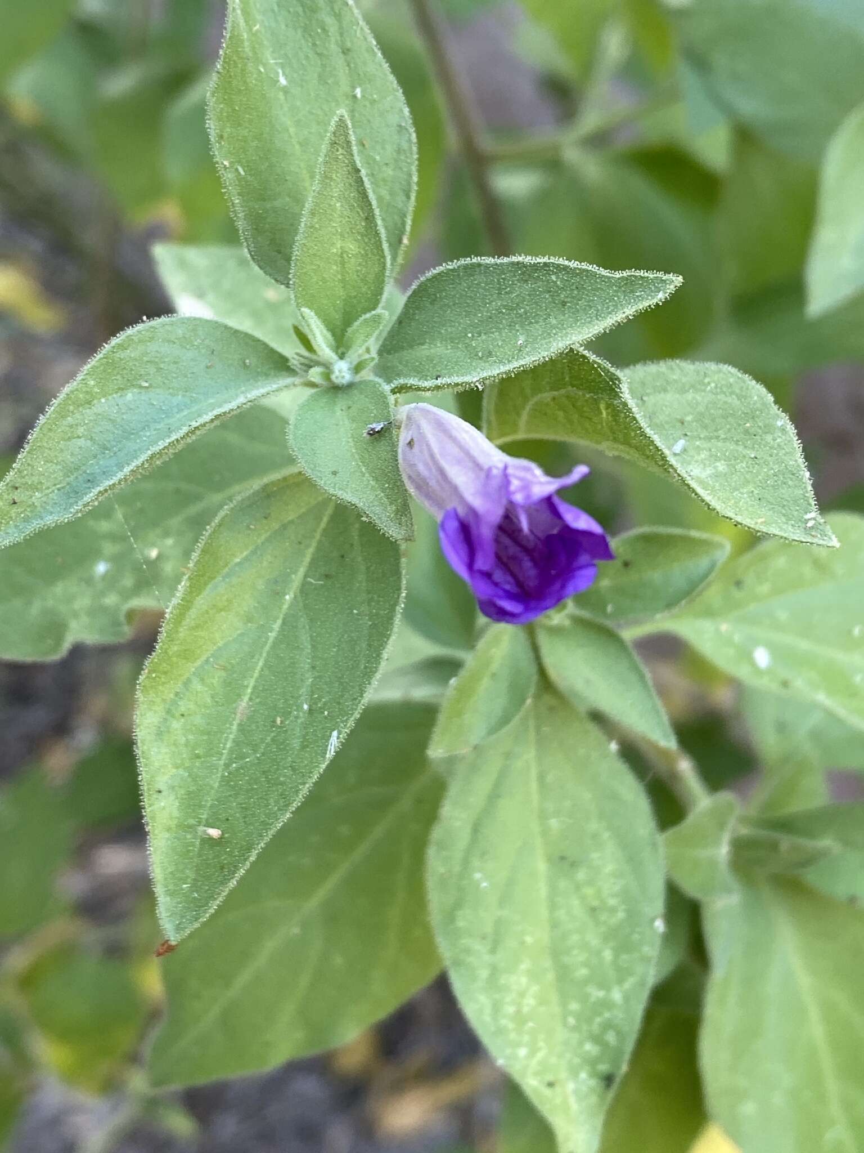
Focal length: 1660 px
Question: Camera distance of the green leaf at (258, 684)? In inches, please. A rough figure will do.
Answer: 7 inches.

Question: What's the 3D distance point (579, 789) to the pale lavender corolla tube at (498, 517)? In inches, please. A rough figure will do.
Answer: 2 inches.

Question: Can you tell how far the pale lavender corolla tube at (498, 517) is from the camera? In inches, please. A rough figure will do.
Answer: 6 inches.

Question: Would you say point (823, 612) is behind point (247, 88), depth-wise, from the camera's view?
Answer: Yep.

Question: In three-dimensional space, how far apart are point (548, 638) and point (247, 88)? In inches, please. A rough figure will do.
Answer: 3 inches.

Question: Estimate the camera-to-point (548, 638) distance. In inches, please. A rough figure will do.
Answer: 8 inches.

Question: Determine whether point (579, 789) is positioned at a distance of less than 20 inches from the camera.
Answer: Yep.

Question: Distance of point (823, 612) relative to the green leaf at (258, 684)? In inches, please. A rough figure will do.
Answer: 3 inches.

